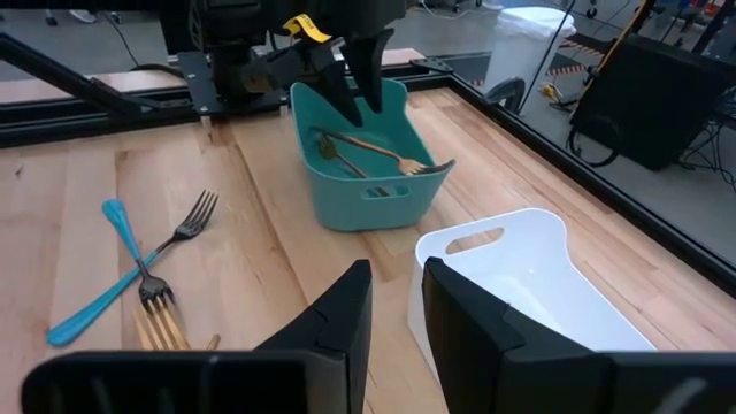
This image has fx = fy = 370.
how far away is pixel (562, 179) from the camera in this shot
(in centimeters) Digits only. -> 49.4
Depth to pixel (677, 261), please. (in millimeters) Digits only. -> 402
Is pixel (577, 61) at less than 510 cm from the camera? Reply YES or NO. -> YES
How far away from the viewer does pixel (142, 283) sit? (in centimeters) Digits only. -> 30.8
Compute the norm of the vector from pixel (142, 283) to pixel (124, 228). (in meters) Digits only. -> 0.075
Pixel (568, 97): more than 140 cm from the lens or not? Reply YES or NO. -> YES
